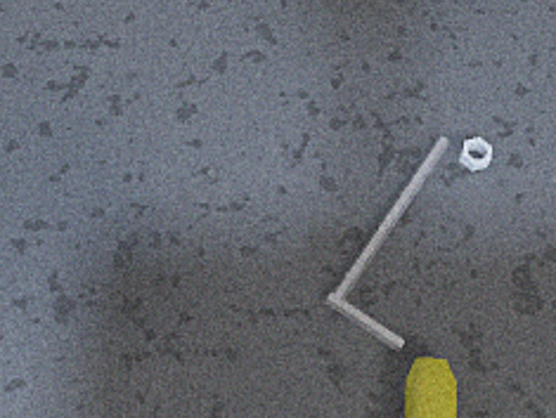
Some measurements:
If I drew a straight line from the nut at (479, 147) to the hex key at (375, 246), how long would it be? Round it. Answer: Somewhere around 5 centimetres.
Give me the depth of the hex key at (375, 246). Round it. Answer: Approximately 22 centimetres.
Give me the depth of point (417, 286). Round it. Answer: Estimated at 22 centimetres.
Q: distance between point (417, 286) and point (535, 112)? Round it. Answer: Just about 8 centimetres.
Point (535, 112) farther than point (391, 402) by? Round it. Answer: Something like 4 centimetres.
